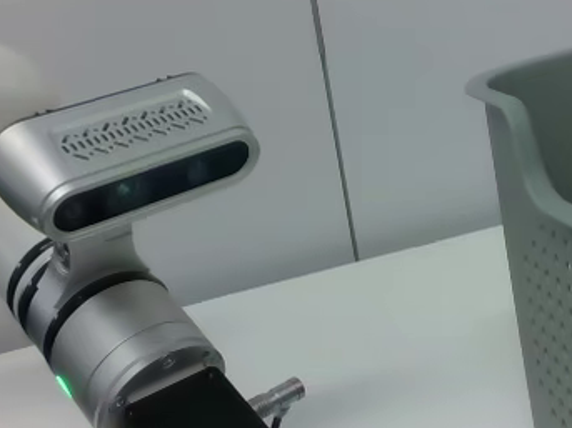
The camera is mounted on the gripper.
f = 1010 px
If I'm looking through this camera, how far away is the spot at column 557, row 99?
48.4 centimeters.
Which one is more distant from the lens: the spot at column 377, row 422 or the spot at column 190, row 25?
The spot at column 190, row 25.
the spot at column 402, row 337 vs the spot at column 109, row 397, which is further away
The spot at column 402, row 337.
